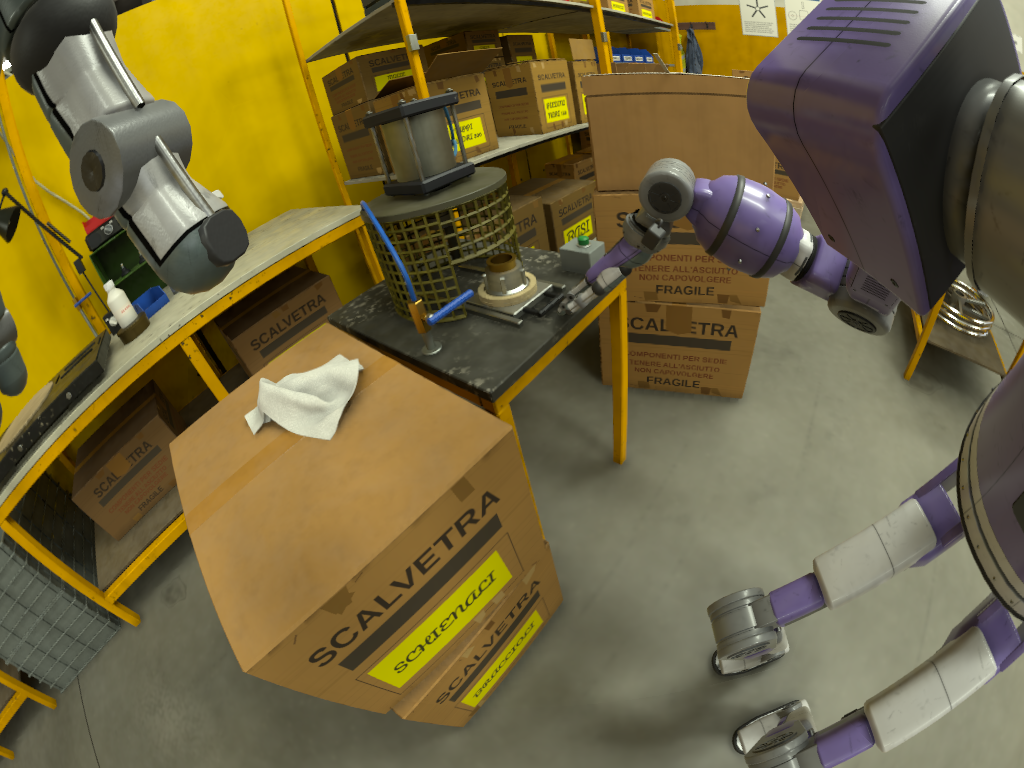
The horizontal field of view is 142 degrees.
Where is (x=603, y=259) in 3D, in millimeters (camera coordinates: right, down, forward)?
(127, -173, 545)

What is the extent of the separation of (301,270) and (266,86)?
100.0 cm

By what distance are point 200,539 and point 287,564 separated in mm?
167

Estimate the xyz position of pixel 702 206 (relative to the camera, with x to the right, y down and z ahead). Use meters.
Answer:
(0.222, -0.207, 0.414)

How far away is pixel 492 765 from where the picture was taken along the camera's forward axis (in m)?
0.613

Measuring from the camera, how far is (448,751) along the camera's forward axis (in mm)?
646

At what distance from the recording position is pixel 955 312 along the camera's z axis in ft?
3.063

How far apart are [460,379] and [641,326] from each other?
79.0 cm

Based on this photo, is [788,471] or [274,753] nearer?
[274,753]

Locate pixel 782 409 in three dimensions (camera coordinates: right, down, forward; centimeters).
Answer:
(90.8, 8.6, 117.7)

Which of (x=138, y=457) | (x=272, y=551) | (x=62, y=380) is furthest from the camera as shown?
(x=138, y=457)

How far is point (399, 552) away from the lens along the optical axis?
15.19 inches

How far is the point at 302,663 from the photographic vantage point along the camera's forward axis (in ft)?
1.065

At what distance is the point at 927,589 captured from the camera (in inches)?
23.33

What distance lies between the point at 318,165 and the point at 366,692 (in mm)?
2197

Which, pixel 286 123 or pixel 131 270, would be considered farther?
pixel 286 123

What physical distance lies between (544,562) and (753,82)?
2.409 feet

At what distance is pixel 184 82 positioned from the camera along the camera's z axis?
1053 mm

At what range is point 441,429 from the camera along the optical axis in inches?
18.68

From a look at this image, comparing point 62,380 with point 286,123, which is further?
point 286,123

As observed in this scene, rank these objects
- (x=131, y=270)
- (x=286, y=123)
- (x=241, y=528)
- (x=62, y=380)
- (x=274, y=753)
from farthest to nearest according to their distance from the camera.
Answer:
(x=286, y=123) → (x=131, y=270) → (x=62, y=380) → (x=274, y=753) → (x=241, y=528)

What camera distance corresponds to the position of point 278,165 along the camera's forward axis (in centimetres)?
160.0

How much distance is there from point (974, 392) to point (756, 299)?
128.4 cm
